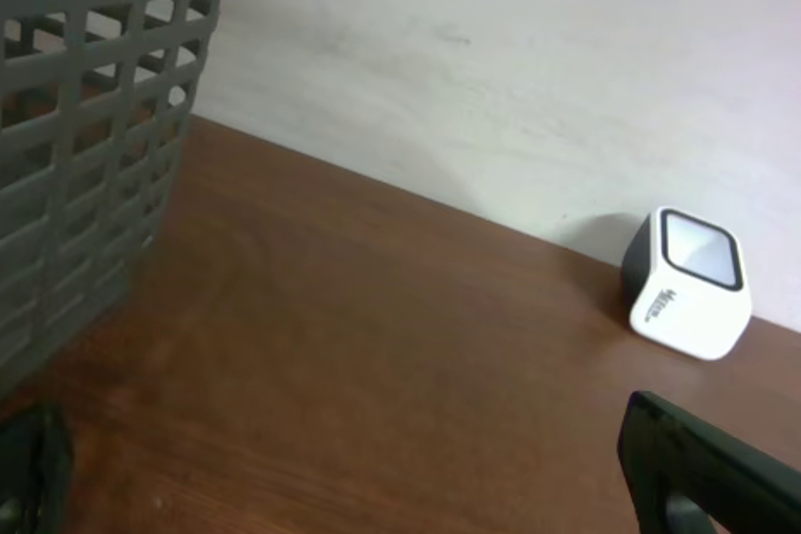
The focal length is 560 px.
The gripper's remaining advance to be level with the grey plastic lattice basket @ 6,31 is 0.098 metres.
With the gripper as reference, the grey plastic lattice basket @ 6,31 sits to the left.
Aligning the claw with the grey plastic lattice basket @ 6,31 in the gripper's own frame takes 0.099 metres to the left and 0.053 metres up.
